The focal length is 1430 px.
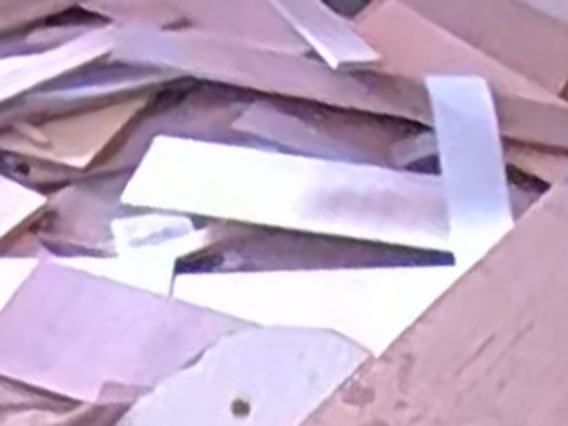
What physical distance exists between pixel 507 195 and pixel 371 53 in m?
0.263

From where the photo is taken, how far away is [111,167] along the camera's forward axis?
187.0 cm

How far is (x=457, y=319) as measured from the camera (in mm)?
756

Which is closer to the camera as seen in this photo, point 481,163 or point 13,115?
point 481,163

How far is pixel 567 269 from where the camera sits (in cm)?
77.8

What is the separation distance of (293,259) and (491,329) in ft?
3.353

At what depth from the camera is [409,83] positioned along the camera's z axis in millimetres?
1796

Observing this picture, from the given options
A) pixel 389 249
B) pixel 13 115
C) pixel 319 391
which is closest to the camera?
pixel 319 391

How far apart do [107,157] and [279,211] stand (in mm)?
250

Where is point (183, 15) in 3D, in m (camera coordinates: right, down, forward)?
(-0.138, -0.273, 1.997)

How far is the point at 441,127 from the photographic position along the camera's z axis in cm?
176.5

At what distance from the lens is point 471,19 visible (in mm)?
1847

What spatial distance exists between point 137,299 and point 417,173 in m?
0.377

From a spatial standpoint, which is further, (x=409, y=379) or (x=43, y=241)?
(x=43, y=241)

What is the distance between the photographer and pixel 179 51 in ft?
6.300

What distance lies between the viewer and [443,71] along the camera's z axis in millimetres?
1778

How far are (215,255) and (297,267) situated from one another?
11.1 cm

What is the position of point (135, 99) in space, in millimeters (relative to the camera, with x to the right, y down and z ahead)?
(-195, -150, 1919)

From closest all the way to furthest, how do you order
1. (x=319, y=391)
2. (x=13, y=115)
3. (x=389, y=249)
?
(x=319, y=391) → (x=389, y=249) → (x=13, y=115)

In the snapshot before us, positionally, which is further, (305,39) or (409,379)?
(305,39)

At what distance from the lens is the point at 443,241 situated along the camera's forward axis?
173.9cm

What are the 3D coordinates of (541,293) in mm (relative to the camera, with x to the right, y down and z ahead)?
(139, 43, 768)

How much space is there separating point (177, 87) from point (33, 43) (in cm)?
26.5
